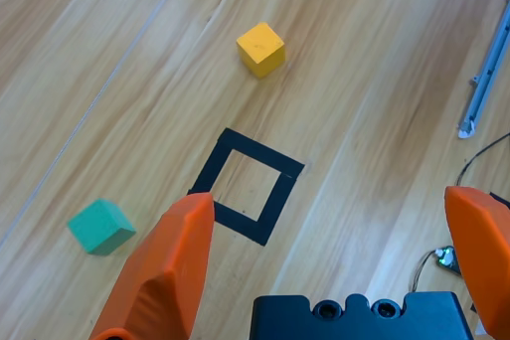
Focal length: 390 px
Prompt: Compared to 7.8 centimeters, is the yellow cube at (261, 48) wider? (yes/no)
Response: No

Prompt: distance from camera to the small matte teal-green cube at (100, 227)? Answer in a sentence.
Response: I'd estimate 38.3 centimeters.

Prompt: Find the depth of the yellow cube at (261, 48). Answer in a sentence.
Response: The camera is 43.6 centimeters from the yellow cube at (261, 48).

